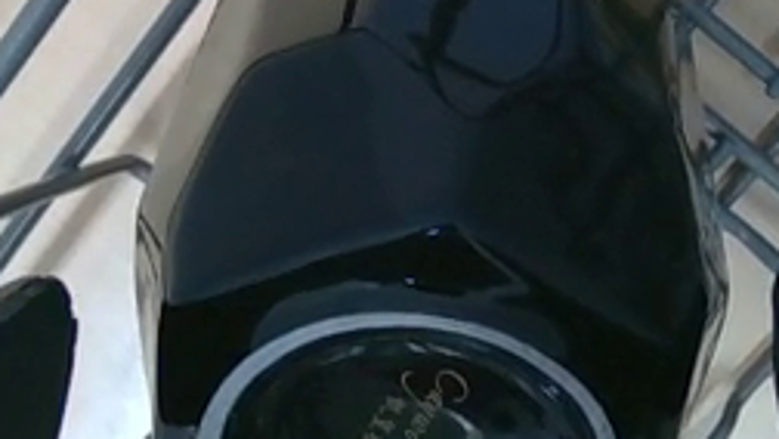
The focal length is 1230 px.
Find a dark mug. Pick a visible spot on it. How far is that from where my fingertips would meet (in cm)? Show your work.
Where the fingertips would meet: pixel (418, 300), depth ≈ 14.9 cm
Dark mug: pixel (431, 248), depth ≈ 12.3 cm
Forward = object depth − fingertip depth = 12.3 − 14.9 = -2.6 cm
Right of the fingertips ≈ 0.2 cm
Down from the fingertips ≈ -0.8 cm
Straight-line distance = √(forward² + right² + down²) = √((-2.6)² + 0.2² + (-0.8)²) = 2.7 cm
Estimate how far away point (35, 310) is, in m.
0.139
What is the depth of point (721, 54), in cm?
24.2
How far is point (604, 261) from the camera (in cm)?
12.9
